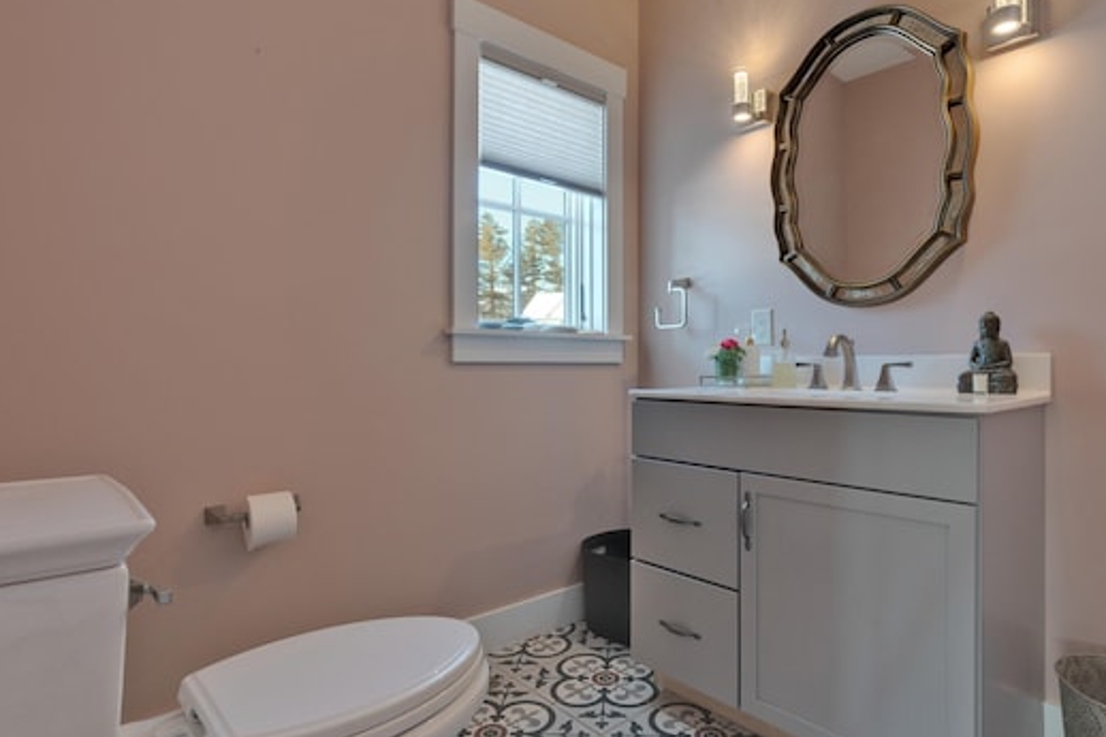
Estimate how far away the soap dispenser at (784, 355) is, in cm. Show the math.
Opposite edges: (784, 329), (784, 387)
True span ≈ 17.9 cm
Apparent span = 387 − 329 = 58 px
Focal length ≈ 610 px
Depth = focal length × true span / apparent span = 610 × 17.9 / 58 = 188.3 cm
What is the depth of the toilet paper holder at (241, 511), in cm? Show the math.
Opposite edges: (203, 518), (302, 502)
True span ≈ 23.8 cm
Apparent span = √((302 − 203)² + (518 − 502)²) = 100 px
Depth = focal length × true span / apparent span = 610 × 23.8 / 100 = 145.2 cm
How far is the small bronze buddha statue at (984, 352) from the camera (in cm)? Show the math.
Opposite edges: (990, 311), (990, 393)
True span ≈ 19.6 cm
Apparent span = 393 − 311 = 82 px
Depth = focal length × true span / apparent span = 610 × 19.6 / 82 = 145.8 cm
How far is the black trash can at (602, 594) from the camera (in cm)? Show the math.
Opposite edges: (609, 530), (609, 642)
True span ≈ 37.9 cm
Apparent span = 642 − 530 = 112 px
Depth = focal length × true span / apparent span = 610 × 37.9 / 112 = 206.4 cm
